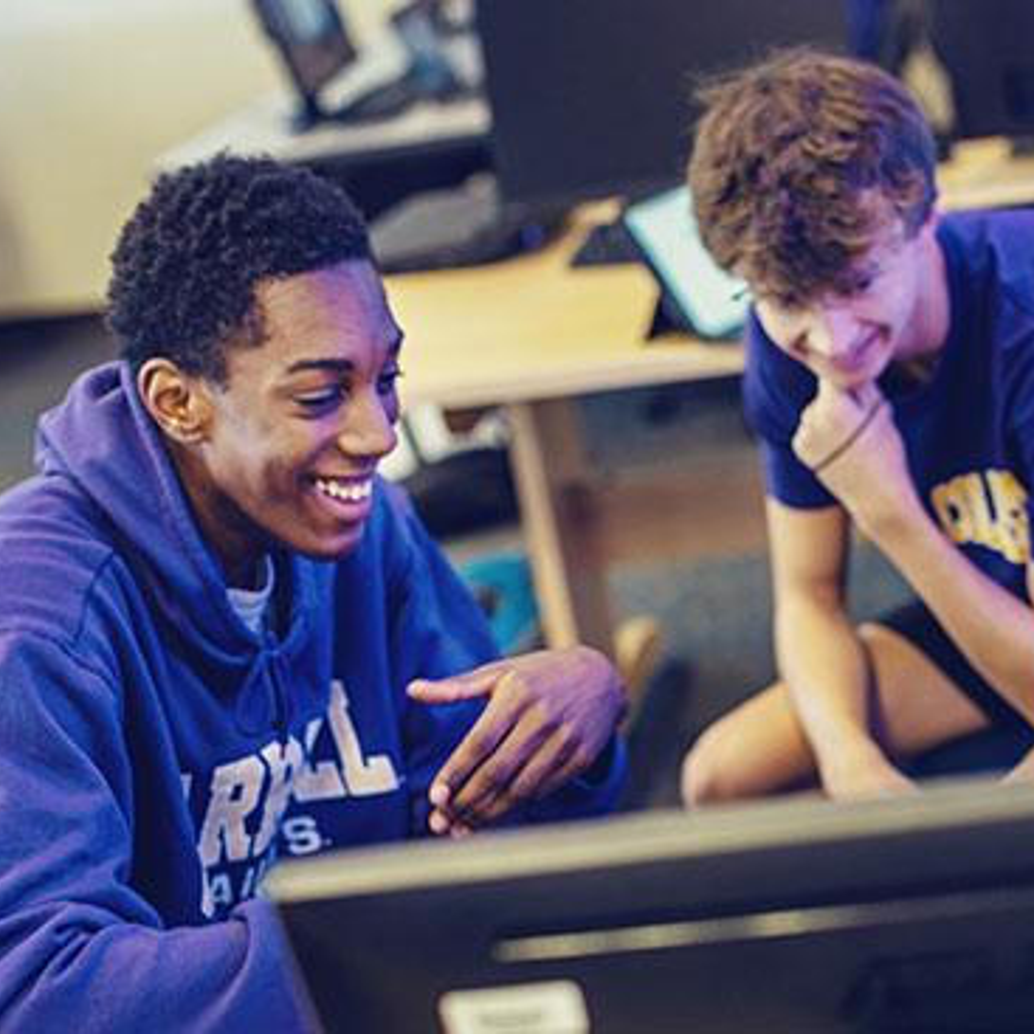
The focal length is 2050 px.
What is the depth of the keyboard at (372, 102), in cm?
440.6
